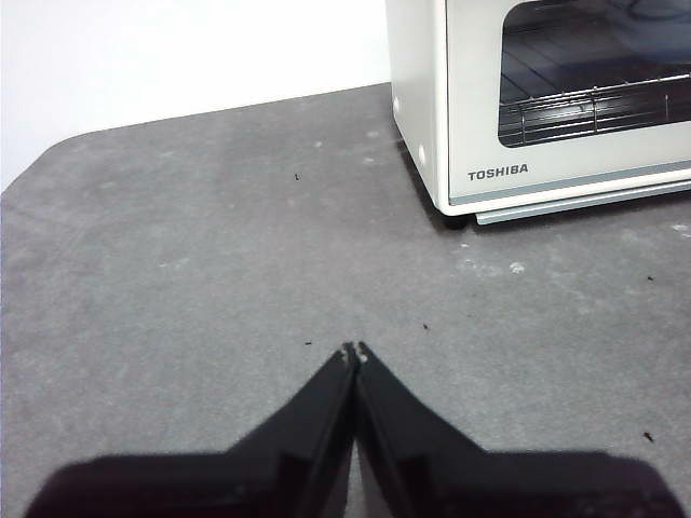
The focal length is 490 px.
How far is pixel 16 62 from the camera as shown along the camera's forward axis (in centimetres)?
63.9

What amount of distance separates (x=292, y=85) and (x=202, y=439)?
0.561m

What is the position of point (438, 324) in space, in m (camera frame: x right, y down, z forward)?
(0.052, 0.040, 0.301)

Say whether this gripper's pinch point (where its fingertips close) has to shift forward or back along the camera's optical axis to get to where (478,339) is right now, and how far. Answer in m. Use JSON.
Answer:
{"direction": "forward", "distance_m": 0.163}

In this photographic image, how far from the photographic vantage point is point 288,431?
0.085 meters

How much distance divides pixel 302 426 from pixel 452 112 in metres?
0.266

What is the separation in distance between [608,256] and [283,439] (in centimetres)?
31.3

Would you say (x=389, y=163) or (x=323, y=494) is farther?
(x=389, y=163)

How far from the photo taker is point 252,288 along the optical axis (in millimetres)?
353

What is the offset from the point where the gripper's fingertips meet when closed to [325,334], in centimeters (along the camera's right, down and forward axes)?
(-1.8, 1.7, 18.3)

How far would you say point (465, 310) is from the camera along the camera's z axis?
30.8 cm

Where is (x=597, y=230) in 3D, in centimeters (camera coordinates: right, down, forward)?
(17.8, -2.1, 35.9)

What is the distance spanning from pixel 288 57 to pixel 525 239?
465 mm

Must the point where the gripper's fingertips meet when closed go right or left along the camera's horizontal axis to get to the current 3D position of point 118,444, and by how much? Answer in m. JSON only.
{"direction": "left", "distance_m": 0.124}

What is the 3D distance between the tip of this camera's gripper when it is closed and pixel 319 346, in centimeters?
17.8

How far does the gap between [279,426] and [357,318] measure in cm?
22.8

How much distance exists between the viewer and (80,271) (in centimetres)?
40.2

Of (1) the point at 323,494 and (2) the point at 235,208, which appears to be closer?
(1) the point at 323,494

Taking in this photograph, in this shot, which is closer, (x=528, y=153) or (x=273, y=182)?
(x=528, y=153)

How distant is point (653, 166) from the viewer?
1.151 feet

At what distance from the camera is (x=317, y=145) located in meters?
0.559

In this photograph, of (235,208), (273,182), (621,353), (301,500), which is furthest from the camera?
(273,182)

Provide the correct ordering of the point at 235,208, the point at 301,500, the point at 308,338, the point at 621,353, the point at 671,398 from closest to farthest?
the point at 301,500 → the point at 671,398 → the point at 621,353 → the point at 308,338 → the point at 235,208

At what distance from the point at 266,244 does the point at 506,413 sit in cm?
23.3

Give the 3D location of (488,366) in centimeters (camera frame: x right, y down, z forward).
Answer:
(7.4, 5.9, 26.9)

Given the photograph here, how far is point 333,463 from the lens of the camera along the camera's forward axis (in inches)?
3.56

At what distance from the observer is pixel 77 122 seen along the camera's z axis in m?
0.691
